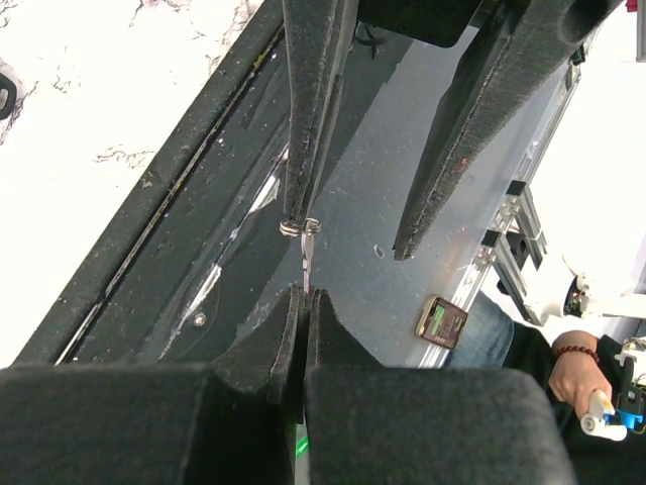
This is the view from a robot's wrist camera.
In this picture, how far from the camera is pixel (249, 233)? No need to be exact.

14 inches.

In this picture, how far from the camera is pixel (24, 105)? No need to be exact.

9 inches.

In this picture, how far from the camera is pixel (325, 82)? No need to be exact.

4 inches.

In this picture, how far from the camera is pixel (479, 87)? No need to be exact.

4 inches.

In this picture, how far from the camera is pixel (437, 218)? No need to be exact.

23 inches.

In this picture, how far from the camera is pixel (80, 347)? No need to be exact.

11 inches.

